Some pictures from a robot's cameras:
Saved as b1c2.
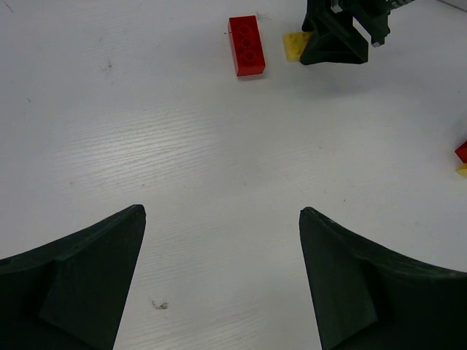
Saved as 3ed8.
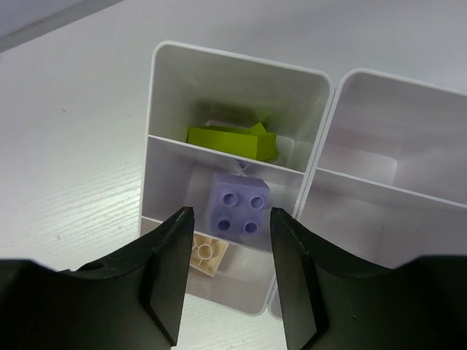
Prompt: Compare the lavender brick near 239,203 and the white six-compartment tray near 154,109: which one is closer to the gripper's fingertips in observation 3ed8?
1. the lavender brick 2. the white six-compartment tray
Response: 1

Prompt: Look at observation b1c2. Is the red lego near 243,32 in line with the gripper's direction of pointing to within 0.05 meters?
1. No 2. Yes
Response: 2

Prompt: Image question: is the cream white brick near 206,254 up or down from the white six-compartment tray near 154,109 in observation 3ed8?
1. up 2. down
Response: 2

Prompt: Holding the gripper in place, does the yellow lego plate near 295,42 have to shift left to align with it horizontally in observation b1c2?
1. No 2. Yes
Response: 2

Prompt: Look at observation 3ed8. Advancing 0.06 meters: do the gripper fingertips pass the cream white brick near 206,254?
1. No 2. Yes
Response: 2

